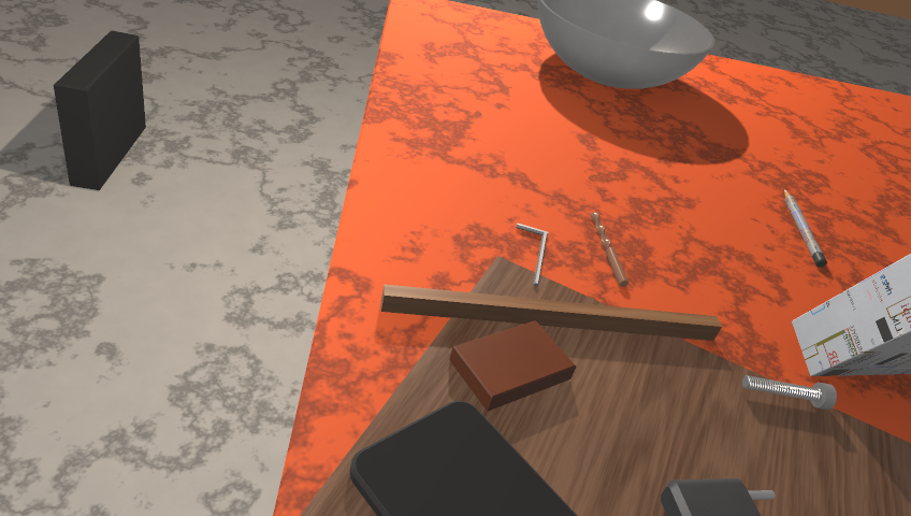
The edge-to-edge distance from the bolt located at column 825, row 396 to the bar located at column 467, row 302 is 3.7 cm.
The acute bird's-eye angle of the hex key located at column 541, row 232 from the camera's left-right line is 78°.
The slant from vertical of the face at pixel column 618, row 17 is 33°.
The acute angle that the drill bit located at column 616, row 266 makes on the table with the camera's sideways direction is 84°.
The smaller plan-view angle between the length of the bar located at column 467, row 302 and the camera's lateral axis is 5°.
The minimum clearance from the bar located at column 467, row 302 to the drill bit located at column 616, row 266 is 3.5 cm.
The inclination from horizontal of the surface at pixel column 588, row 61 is 55°.
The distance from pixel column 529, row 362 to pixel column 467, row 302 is 5.3 cm.
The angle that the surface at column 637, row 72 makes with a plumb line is 31°.
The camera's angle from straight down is 52°.
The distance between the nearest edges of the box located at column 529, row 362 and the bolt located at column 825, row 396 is 10.7 cm.
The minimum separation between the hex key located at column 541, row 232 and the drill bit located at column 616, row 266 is 4.0 cm.
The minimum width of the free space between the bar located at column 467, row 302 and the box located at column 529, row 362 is 0.8 cm.
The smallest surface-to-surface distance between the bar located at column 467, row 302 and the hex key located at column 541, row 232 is 2.6 cm.
